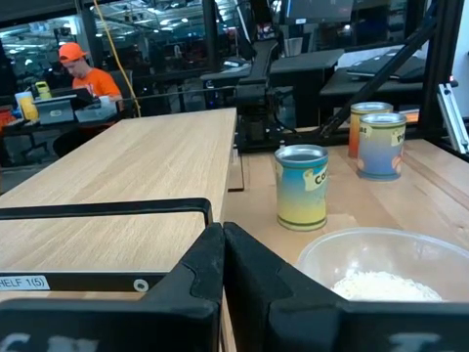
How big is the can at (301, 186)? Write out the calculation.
True size ≈ 11.4 cm
Edges: (301, 145), (301, 230)
Size in the image = 230 - 145 = 85 px
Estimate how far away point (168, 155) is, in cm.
32.0
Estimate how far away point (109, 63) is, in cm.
337.8
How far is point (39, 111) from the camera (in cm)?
197.2
